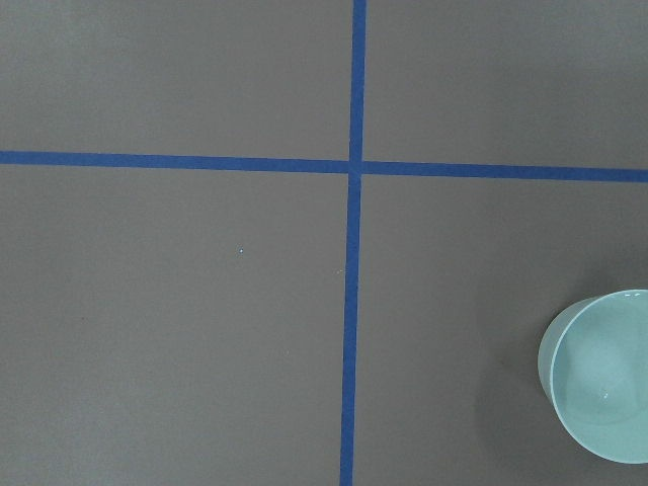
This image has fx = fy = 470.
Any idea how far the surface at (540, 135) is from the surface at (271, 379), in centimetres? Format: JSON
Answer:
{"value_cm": 28}
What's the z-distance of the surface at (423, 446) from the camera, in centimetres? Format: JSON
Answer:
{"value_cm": 37}
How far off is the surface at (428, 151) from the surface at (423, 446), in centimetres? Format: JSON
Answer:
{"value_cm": 23}
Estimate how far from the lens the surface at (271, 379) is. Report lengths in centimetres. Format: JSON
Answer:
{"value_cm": 37}
